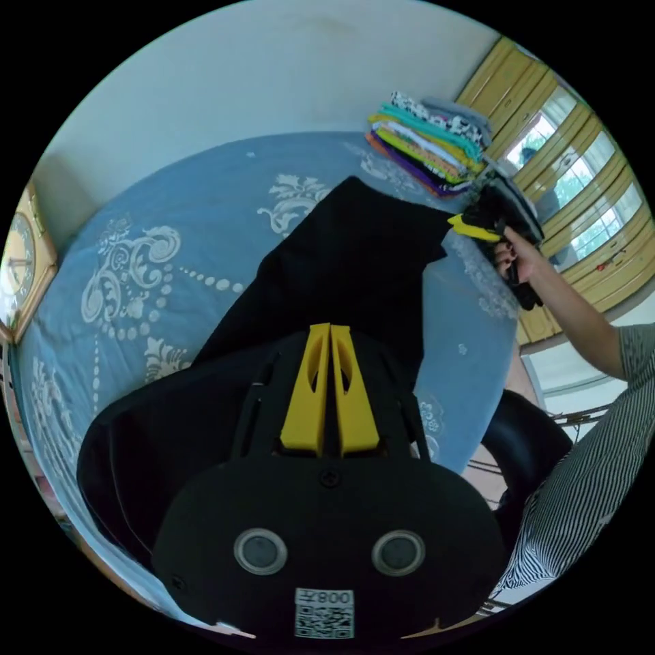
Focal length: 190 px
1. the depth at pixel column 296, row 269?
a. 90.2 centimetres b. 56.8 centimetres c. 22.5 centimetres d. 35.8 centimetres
d.
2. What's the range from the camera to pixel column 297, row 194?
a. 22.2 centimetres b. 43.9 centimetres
b.
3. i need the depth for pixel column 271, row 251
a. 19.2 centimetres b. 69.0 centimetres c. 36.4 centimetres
c.
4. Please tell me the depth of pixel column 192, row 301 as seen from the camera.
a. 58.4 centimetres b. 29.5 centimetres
b.
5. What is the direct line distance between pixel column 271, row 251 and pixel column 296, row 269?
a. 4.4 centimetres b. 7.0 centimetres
b.
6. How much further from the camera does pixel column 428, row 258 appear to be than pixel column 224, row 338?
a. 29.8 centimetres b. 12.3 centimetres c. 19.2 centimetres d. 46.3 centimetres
c.
